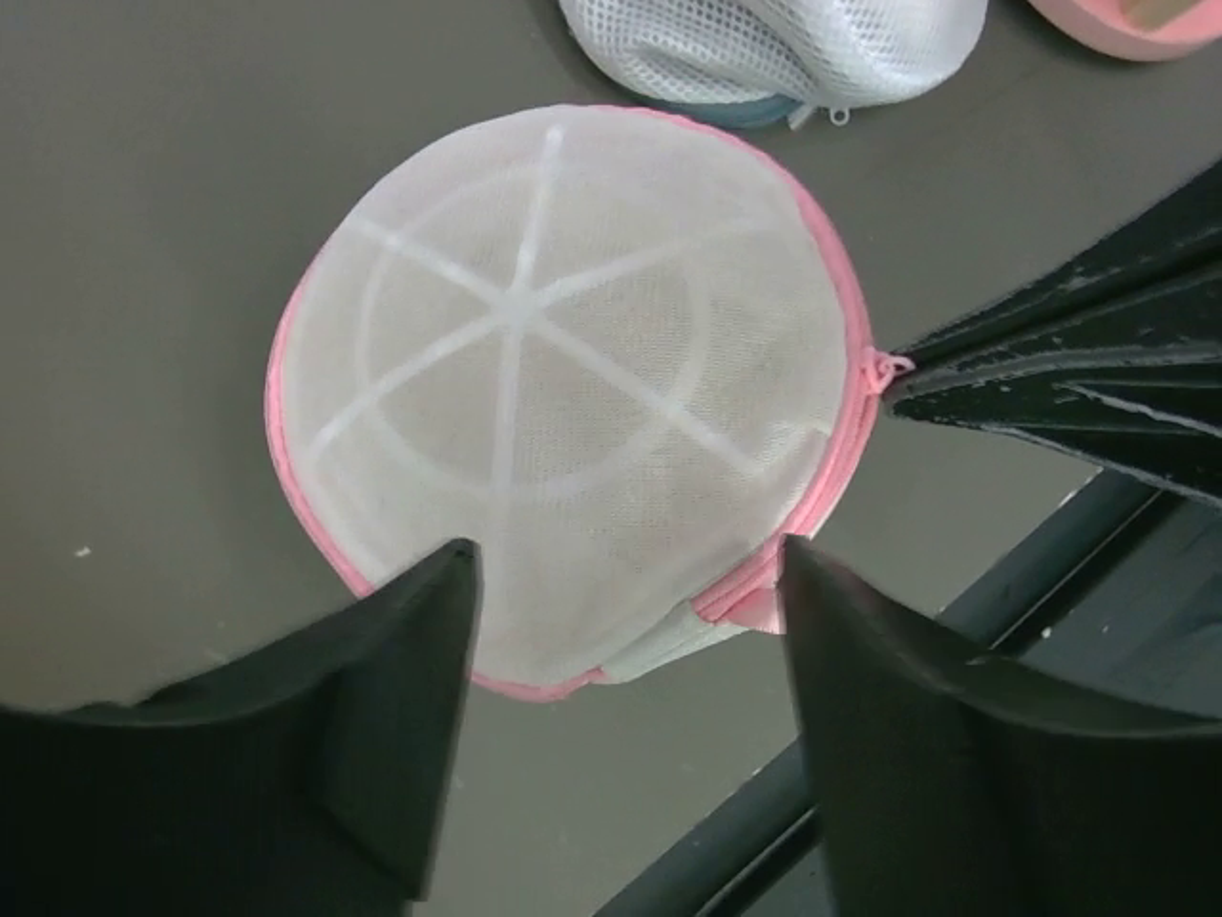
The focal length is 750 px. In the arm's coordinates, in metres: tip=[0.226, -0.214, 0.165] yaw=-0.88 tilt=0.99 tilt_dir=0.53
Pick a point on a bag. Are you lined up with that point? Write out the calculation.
Bag: pixel (573, 363)
Spot straight below the gripper: (613, 554)
Gap right in the image ≈ -0.008 m
Gap up in the image ≈ 0.043 m
Image right, in the arm's axes = (cos(yaw), sin(yaw)) = (cos(-0.88), sin(-0.88)) = (0.637, -0.771)
Image up, in the arm's axes = (-sin(yaw), cos(yaw)) = (0.771, 0.637)
Move = gap right × image right + gap up × image up = -0.008 × (0.637, -0.771) + 0.043 × (0.771, 0.637) = (0.028, 0.034) m
Goal = tip + move = (0.226, -0.214) + (0.028, 0.034) = (0.254, -0.180) m
Length of the move = √(0.028² + 0.034²) = 0.044 m
Lined up (within 0.02 m)? 0.044 ≥ 0.02, so no
